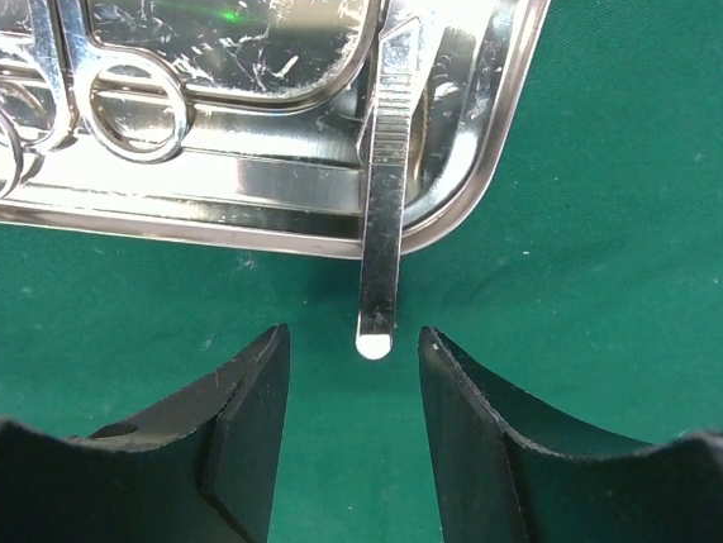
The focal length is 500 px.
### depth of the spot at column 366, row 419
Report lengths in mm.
195 mm

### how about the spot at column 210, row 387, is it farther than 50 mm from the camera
yes

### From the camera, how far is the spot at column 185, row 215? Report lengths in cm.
14.5 cm

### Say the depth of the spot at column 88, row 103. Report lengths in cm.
12.6 cm

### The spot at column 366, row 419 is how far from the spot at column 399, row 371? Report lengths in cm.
2.7 cm

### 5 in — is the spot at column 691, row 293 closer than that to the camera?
no

